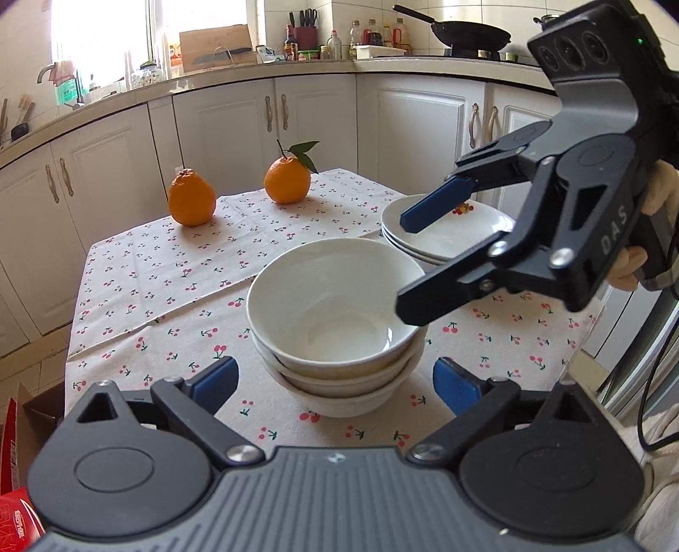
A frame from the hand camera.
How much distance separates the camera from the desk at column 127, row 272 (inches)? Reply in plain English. From the lens, the desk at column 127, row 272 is about 14.9 in away.
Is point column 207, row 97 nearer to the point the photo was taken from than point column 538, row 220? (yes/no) No.
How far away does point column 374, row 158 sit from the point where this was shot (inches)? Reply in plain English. Measured from the camera, point column 374, row 158 is 50.4 in away.
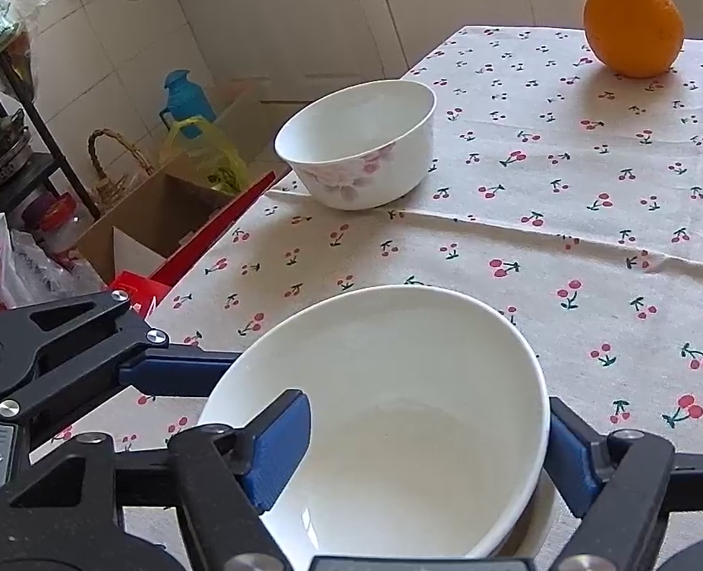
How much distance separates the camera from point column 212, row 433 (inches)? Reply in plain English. From the lens, point column 212, row 433 is about 4.1 in away.
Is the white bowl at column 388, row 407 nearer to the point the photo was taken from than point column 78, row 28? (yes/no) Yes.
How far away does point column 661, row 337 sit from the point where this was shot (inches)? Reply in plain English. Measured from the camera, point column 661, row 337 is 8.9 in away.
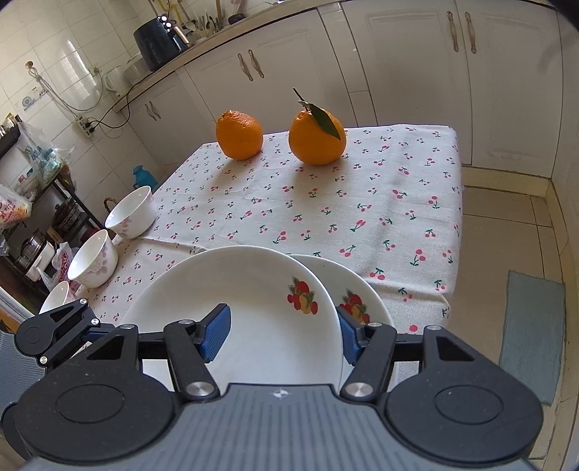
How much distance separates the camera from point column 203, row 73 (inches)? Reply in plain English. From the lens, point column 203, row 73 is about 42.0 in away.
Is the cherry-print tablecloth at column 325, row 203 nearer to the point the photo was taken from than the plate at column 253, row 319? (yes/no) No.
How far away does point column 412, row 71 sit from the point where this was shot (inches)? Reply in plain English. Measured from the camera, point column 412, row 71 is 26.9 in away.
